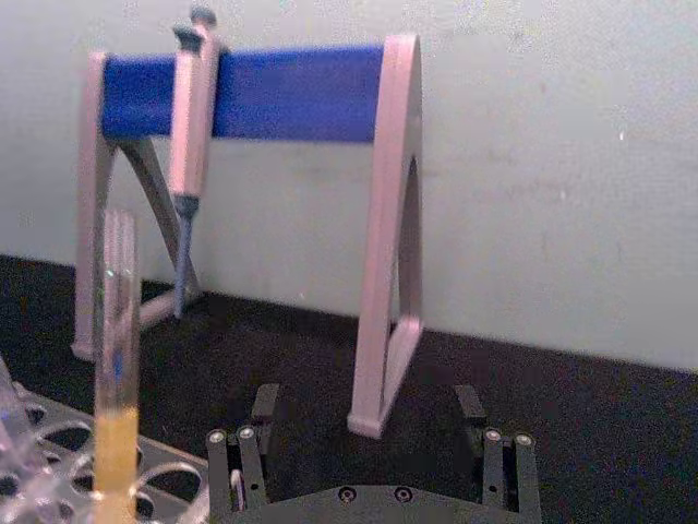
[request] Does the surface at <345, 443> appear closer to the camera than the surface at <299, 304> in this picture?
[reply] Yep.
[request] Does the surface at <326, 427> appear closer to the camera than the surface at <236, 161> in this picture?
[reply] Yep.
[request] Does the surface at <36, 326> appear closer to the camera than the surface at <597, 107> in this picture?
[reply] Nope.
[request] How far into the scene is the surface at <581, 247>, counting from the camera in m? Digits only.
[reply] 0.389
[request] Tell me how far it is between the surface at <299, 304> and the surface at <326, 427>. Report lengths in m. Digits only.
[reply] 0.212
